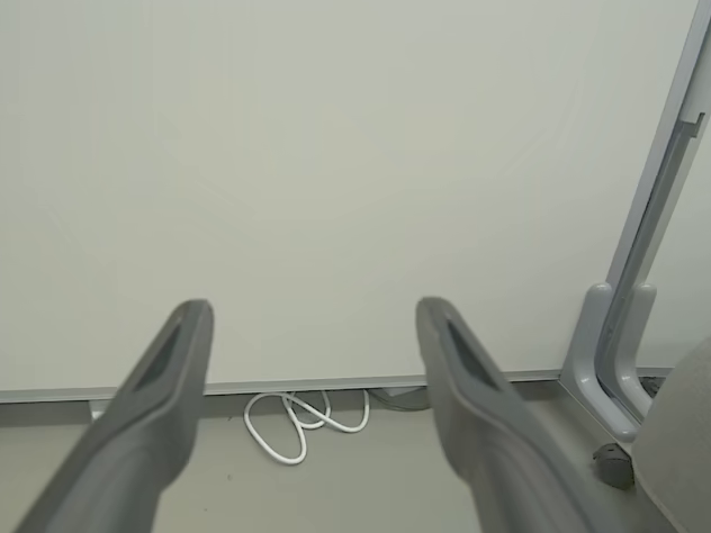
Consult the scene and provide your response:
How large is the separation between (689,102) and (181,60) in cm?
66.2

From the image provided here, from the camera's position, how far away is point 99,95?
59.8 centimetres

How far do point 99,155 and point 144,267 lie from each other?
14.9 cm

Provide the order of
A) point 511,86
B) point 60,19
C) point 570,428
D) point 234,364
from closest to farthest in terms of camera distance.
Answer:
1. point 60,19
2. point 511,86
3. point 234,364
4. point 570,428

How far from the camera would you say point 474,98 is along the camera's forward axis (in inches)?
27.13

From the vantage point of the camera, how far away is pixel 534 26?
2.183ft

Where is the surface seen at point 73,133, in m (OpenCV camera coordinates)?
(-0.319, -0.151, 0.609)

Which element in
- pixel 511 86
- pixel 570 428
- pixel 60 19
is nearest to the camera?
pixel 60 19

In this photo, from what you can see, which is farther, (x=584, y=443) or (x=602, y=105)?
(x=584, y=443)

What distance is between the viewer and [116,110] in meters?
0.609

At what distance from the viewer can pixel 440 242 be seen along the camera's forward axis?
2.524 ft

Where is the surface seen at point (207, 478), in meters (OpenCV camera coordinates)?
(-0.201, 0.290, 0.734)

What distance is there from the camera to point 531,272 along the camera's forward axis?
824 mm

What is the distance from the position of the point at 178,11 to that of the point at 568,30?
1.500 ft

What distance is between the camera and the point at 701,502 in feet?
1.847

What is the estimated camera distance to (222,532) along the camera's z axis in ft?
2.171

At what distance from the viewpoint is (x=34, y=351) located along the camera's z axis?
71.5 centimetres

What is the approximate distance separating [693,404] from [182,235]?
2.020 feet

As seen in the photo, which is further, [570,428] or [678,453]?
[570,428]

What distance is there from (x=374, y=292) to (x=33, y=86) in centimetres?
48.7

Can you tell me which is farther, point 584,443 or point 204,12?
point 584,443

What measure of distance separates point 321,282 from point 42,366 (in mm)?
398

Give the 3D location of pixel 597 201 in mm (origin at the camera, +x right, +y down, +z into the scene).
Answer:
(343, -91, 792)
